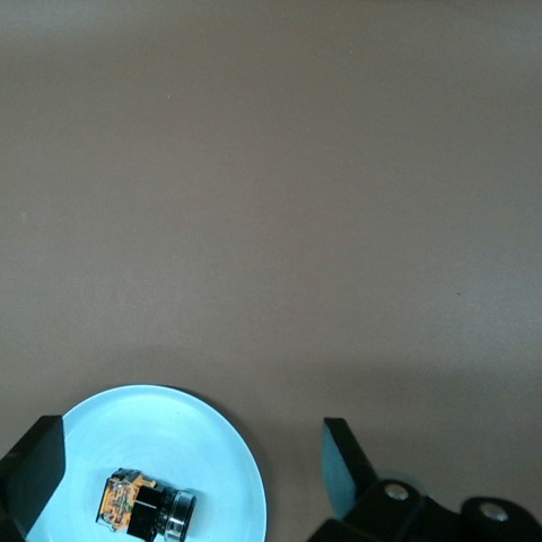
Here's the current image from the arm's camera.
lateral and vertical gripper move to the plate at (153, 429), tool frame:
Left by 4.4 centimeters, then down by 7.6 centimeters
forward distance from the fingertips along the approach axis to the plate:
17.8 centimeters
